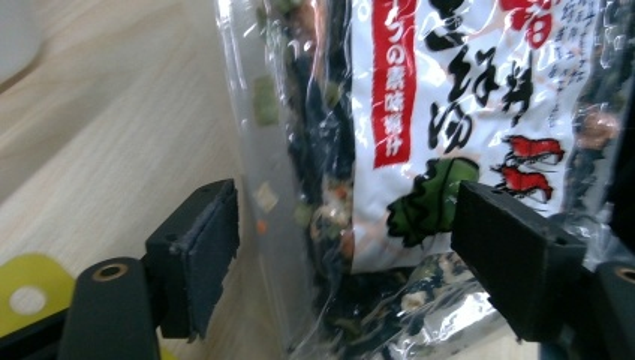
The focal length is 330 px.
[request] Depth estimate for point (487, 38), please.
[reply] 95 mm
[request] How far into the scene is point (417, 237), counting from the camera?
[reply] 96 mm
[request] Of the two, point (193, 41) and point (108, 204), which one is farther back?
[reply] Point (193, 41)
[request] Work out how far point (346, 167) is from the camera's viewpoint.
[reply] 96 mm
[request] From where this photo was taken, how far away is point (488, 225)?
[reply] 79 mm
